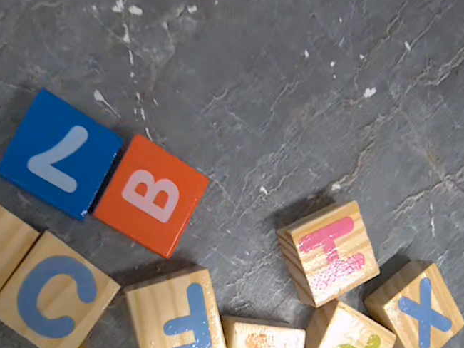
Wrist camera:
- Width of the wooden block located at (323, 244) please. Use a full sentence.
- The width of the wooden block located at (323, 244) is 3.2 cm.
